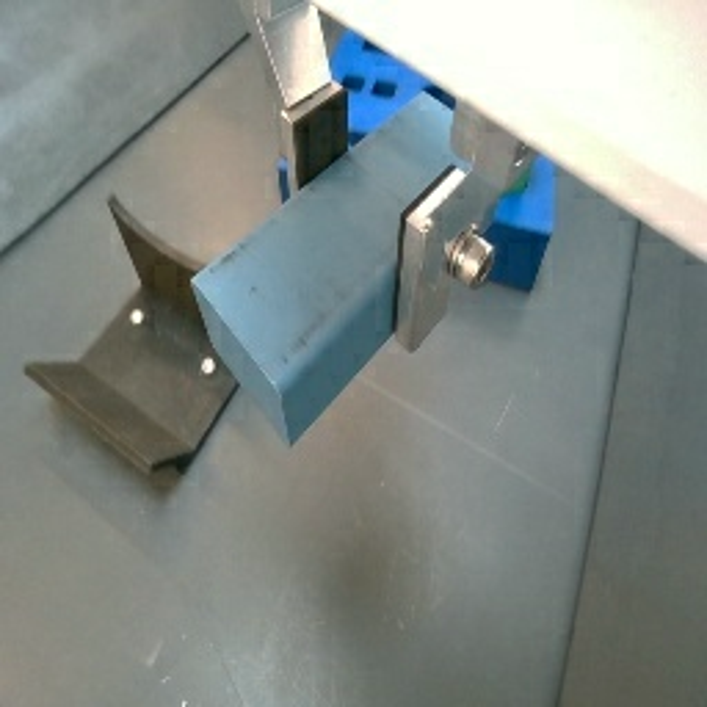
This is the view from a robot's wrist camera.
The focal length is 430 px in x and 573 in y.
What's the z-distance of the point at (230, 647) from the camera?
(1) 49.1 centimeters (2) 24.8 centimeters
2
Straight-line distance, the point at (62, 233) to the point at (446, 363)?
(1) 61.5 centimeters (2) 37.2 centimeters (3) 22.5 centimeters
2
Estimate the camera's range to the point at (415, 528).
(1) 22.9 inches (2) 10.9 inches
2
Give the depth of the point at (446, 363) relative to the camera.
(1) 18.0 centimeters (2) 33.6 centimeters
2
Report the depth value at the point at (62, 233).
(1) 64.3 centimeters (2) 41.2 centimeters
2
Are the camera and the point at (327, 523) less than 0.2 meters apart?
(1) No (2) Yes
1
